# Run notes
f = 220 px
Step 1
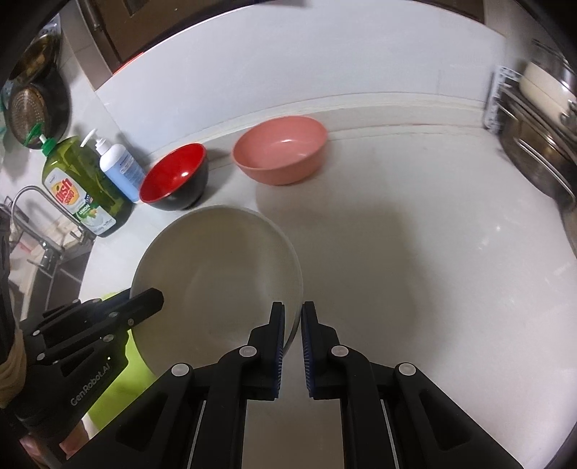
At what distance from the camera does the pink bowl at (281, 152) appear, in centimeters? 31.0
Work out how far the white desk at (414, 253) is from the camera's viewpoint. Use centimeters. 21.0
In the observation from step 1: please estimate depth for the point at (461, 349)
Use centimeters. 14.9
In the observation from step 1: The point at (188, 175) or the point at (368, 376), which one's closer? point at (368, 376)
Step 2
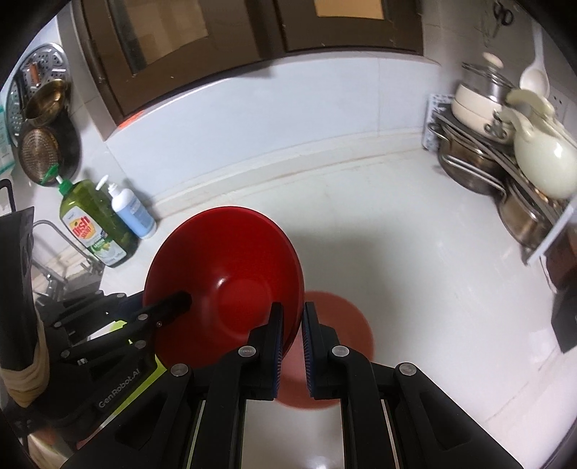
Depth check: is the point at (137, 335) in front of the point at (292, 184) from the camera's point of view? yes
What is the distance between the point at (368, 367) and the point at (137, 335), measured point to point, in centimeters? 12.2
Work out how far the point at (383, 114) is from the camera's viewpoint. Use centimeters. 40.6
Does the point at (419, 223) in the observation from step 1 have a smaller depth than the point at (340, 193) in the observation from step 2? yes
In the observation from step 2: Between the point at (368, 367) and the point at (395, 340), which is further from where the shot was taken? point at (395, 340)
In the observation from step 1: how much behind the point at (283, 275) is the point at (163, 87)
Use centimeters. 8.7
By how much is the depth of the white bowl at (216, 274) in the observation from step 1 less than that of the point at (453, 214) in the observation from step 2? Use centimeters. 16.9
